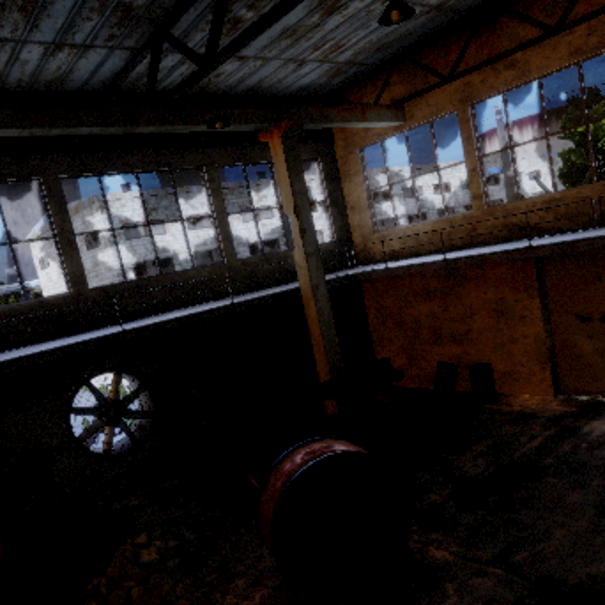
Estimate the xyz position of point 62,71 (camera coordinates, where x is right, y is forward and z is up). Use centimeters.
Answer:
(-500, 1247, 481)

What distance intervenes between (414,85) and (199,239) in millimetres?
27018

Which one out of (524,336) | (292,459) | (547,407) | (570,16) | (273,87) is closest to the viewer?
(292,459)

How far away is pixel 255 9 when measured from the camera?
11.5 m

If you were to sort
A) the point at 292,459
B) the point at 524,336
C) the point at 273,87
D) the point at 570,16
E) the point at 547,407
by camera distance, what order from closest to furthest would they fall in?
the point at 292,459, the point at 570,16, the point at 547,407, the point at 524,336, the point at 273,87

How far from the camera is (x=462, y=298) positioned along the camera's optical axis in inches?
614

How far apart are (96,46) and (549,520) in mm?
11940

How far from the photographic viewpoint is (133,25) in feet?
36.4

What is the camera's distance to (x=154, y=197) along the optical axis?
127ft

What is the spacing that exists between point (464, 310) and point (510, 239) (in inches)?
97.2

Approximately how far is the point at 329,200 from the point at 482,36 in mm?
6386

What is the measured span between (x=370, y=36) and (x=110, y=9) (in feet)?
20.9

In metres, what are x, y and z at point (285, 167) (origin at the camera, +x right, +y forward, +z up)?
(-0.36, 13.31, 3.10)

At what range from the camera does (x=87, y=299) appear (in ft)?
44.0

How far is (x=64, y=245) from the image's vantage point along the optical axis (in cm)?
1322

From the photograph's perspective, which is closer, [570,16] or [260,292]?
[570,16]

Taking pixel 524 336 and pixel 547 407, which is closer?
pixel 547 407

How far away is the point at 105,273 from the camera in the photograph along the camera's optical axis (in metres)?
38.4

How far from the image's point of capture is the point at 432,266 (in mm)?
13163

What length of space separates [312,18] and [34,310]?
869 centimetres

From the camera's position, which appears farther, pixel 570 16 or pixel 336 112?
pixel 336 112

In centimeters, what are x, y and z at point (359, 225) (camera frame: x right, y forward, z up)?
(187, 1814, 242)

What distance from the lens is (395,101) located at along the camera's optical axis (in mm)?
15975
